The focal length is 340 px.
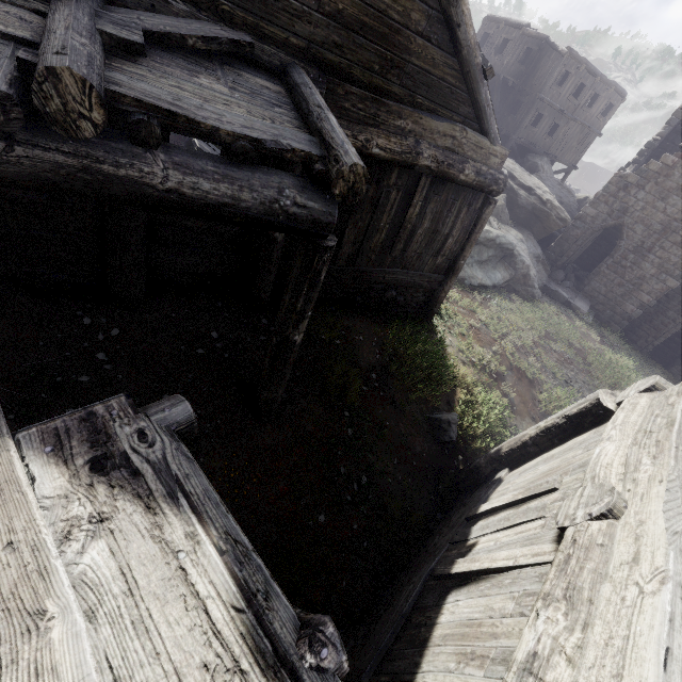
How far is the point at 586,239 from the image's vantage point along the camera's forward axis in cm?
1958

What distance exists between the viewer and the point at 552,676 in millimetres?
1659

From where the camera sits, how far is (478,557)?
349 centimetres

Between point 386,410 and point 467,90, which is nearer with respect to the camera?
point 467,90

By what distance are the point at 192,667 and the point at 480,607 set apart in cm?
269

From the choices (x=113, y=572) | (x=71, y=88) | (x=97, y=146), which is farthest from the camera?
(x=97, y=146)

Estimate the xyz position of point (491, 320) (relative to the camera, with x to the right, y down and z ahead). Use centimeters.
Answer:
(530, -73, 1198)

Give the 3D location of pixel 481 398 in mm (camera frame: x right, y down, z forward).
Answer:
(3262, 1327, 7938)

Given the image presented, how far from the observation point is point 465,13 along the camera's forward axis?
463 cm

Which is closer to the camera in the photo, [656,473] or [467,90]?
[656,473]

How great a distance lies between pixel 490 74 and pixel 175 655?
288 inches

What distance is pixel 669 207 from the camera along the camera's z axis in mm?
16906

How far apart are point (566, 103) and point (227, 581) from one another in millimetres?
36546

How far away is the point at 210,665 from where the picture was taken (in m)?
1.13

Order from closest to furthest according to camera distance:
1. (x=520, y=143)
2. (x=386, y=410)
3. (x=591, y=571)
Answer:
1. (x=591, y=571)
2. (x=386, y=410)
3. (x=520, y=143)

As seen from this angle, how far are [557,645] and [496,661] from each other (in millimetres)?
659

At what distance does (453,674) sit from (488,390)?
7431mm

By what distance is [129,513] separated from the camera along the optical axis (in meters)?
1.45

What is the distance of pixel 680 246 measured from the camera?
56.1 ft

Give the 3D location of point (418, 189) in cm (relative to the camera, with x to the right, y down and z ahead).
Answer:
(145, -285, 639)

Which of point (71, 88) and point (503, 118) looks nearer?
point (71, 88)

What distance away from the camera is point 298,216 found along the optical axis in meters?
3.52

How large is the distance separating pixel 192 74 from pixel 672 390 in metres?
5.99
